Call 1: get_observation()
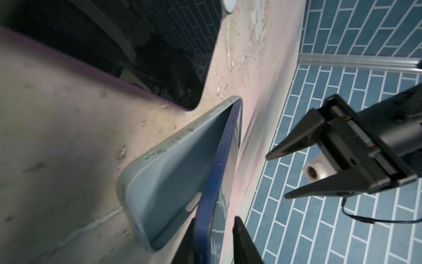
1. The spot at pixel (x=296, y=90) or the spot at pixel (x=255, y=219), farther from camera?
spot at pixel (x=296, y=90)
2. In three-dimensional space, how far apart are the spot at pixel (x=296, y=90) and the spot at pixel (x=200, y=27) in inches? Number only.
26.7
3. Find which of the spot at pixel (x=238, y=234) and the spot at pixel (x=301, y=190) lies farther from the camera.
spot at pixel (x=301, y=190)
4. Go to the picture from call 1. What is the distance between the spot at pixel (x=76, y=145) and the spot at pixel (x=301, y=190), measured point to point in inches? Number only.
7.5
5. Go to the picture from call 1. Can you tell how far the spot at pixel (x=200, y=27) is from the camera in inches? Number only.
3.6
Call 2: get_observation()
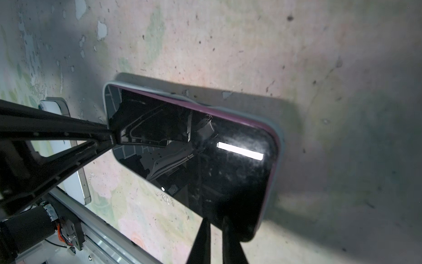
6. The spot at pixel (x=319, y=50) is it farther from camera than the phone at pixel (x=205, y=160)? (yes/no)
No.
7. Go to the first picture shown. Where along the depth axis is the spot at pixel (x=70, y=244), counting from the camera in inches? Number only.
2.7
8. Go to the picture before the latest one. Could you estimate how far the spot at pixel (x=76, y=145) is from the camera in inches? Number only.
2.5
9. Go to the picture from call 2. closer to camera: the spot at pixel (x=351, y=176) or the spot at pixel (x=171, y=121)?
spot at pixel (x=351, y=176)
